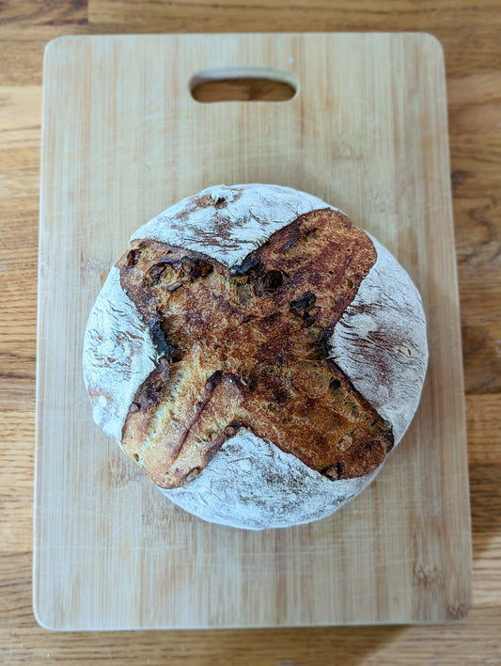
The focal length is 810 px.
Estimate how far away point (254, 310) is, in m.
0.460
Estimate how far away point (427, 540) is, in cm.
55.9
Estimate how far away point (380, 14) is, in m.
0.608
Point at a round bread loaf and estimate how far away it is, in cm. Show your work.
Position in the image: (255, 356)
Opposite edges: (164, 213), (351, 498)
Span in the image = √((351 − 164)² + (498 − 213)²) = 341 px
Physical span ≈ 19.7 cm
Depth = focal length × physical span ÷ span in the image = 810 × 19.7 ÷ 341 = 46.8 cm
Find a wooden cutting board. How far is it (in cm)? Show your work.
Position in the image: (180, 156)
Opposite edges: (241, 39), (245, 622)
Span in the image = √((245 − 241)² + (622 − 39)²) = 583 px
Physical span ≈ 41.1 cm
Depth = focal length × physical span ÷ span in the image = 810 × 41.1 ÷ 583 = 57.1 cm
